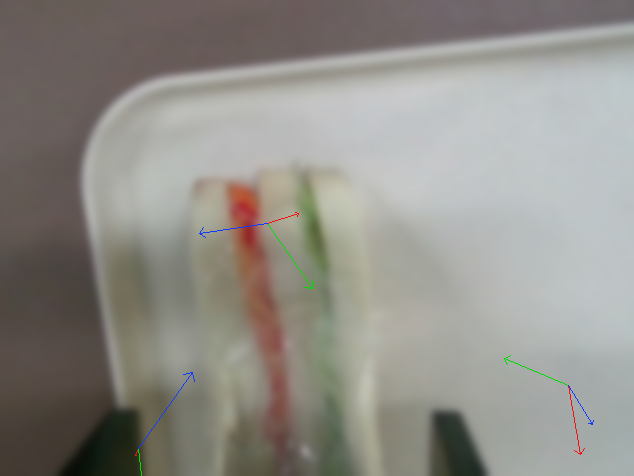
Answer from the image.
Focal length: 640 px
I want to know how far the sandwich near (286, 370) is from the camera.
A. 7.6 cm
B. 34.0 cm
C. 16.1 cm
C
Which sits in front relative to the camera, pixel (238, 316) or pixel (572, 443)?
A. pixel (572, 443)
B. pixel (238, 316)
B
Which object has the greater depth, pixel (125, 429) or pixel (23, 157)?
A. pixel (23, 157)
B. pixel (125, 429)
A
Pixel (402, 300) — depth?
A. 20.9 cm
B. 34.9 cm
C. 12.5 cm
A
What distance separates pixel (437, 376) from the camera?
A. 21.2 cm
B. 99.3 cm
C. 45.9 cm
A
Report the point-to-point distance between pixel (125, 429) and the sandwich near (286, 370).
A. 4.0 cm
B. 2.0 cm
A
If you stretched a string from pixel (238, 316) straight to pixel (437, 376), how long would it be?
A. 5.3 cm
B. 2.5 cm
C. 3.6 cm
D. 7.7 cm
D
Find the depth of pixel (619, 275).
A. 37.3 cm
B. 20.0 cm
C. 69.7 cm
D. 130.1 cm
B
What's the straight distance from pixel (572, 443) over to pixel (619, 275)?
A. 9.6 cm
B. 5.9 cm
B
